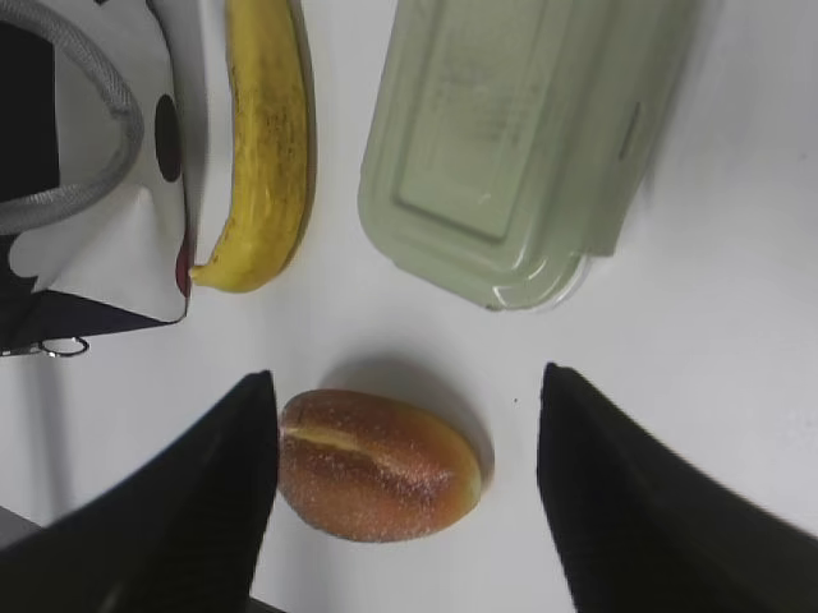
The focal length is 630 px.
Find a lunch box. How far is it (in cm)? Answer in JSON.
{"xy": [511, 142], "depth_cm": 21.5}
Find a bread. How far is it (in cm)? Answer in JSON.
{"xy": [378, 465], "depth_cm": 27.7}
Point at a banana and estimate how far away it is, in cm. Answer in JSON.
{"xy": [269, 142], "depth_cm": 33.3}
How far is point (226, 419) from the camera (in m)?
0.096
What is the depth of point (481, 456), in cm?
30.4
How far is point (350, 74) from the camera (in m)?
0.335
